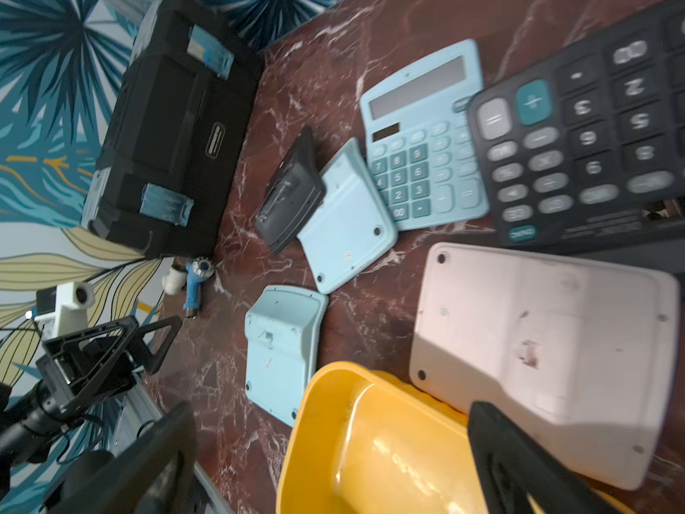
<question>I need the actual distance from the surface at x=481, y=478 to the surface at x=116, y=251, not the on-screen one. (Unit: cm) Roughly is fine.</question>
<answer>76</answer>
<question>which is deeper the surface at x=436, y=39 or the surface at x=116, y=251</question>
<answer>surface at x=116, y=251</answer>
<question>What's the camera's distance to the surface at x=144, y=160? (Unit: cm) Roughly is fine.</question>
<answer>43</answer>
